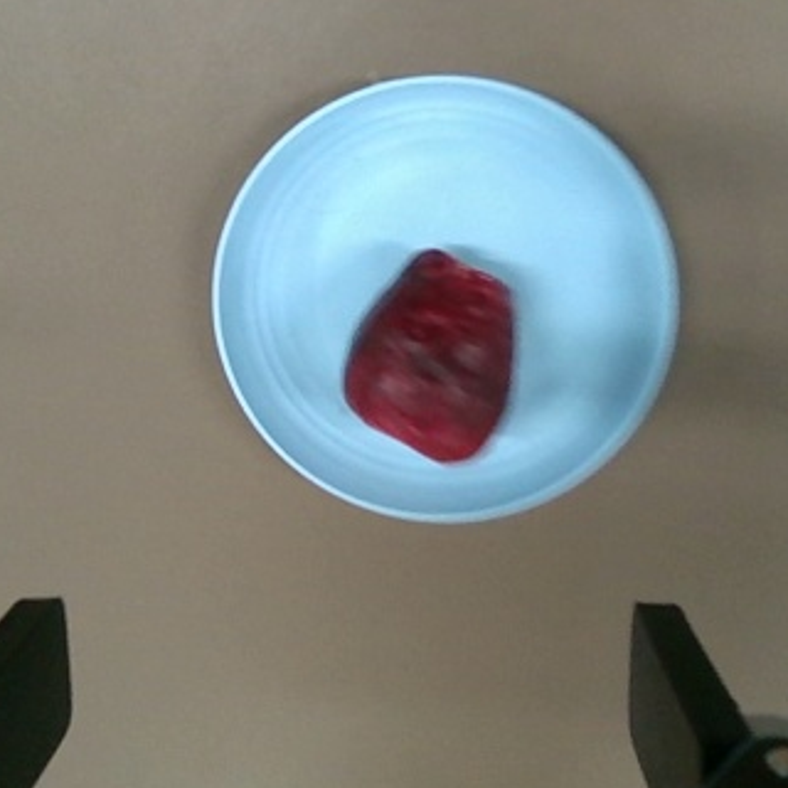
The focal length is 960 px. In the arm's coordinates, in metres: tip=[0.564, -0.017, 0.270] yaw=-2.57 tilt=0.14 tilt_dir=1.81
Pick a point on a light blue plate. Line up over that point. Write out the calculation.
Light blue plate: pixel (486, 171)
Going straight down, the gripper lands at: (404, 354)
Gap right in the picture ~ 0.033 m
Gap up in the picture ~ 0.061 m
Picture right, in the arm's axes = (cos(yaw), sin(yaw)) = (cos(-2.57), sin(-2.57)) = (-0.841, -0.541)
Picture up, in the arm's axes = (-sin(yaw), cos(yaw)) = (0.541, -0.841)
Move = gap right * picture right + gap up * picture up = 0.033 * (-0.841, -0.541) + 0.061 * (0.541, -0.841) = (0.005, -0.069) m
New position = tip + move = (0.564, -0.017) + (0.005, -0.069) = (0.569, -0.086) m
Distance to move = sqrt(0.005**2 + (-0.069)**2) = 0.069 m
Lined up already (within 0.02 m)? 0.069 >= 0.02, so no
